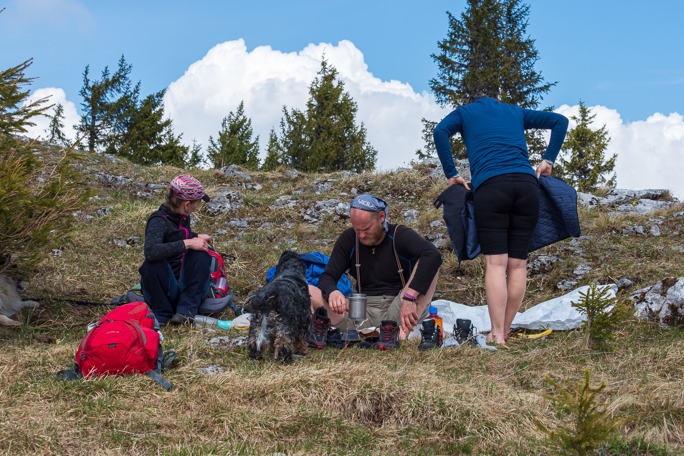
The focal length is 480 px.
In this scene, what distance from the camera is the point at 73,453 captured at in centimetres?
203

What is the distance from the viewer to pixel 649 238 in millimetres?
6494

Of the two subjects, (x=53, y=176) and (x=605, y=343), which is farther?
(x=53, y=176)

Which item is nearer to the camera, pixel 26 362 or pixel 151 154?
pixel 26 362

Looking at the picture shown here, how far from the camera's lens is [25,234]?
3.99 m

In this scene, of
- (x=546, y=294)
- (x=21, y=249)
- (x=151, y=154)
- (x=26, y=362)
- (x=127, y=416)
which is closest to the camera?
(x=127, y=416)

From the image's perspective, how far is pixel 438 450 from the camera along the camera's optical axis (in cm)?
214

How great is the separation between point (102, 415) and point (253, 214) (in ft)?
21.6

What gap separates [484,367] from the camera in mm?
3229

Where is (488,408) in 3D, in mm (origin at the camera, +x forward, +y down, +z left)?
(2370, 898, -731)

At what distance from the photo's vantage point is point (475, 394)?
2.56 m

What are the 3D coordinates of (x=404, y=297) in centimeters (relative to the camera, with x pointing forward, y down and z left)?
(386, 57, -51)

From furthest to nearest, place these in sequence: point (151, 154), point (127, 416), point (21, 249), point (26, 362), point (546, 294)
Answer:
point (151, 154), point (546, 294), point (21, 249), point (26, 362), point (127, 416)

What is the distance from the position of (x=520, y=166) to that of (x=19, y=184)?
13.0 ft

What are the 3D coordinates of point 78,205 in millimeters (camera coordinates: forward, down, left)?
(4316, -200, 2385)

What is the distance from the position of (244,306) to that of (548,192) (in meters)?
3.00

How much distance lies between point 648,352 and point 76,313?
4879mm

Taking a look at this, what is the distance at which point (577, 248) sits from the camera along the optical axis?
6324 mm

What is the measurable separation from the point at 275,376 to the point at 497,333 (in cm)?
198

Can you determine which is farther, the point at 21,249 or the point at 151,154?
the point at 151,154

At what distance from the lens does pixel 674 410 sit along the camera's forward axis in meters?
2.28

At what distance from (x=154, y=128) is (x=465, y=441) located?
23489 mm

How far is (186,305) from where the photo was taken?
14.9 feet
